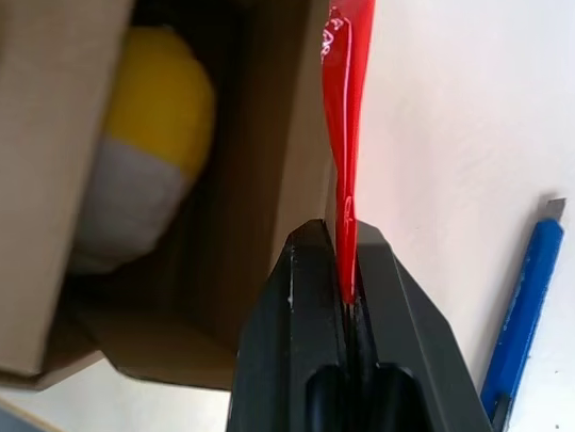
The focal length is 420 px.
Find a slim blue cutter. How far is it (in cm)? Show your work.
Pixel: (523, 302)
Edges: (506, 313), (536, 322)
Size in the image = √((536 - 506)² + (322 - 313)²) = 31 px
Actual size ≈ 1.4 cm
Distance = focal length × actual size / size in the image = 420 × 1.4 / 31 = 19.0 cm
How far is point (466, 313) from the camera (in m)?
0.189
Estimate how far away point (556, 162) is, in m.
0.200
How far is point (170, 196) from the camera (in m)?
0.138
